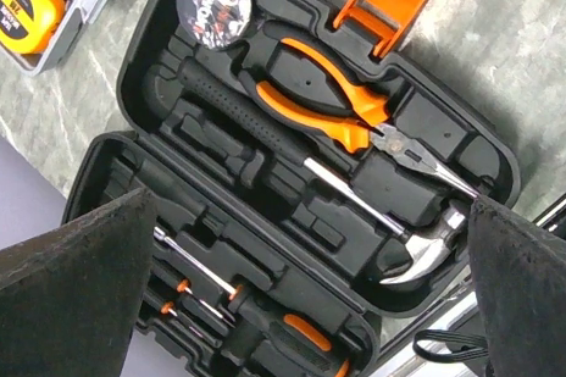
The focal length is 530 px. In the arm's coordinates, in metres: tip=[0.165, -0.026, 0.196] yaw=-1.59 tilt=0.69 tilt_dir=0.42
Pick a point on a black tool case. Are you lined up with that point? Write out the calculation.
Black tool case: at (260, 221)
Spot straight below the gripper: (418, 97)
Error right in the picture ≈ -0.101 m
Error up in the picture ≈ -0.092 m
Picture right, in the arm's axes = (cos(yaw), sin(yaw)) = (cos(-1.59), sin(-1.59)) = (-0.019, -1.000)
Picture up, in the arm's axes = (-sin(yaw), cos(yaw)) = (1.000, -0.019)
Move = error right × picture right + error up × picture up = -0.101 × (-0.019, -1.000) + (-0.092) × (1.000, -0.019) = (-0.090, 0.103) m
Goal = tip + move = (0.165, -0.026) + (-0.090, 0.103) = (0.075, 0.077) m
Distance to move = √((-0.090)² + 0.103²) = 0.137 m
Lined up (within 0.02 m)? 0.137 ≥ 0.02, so no
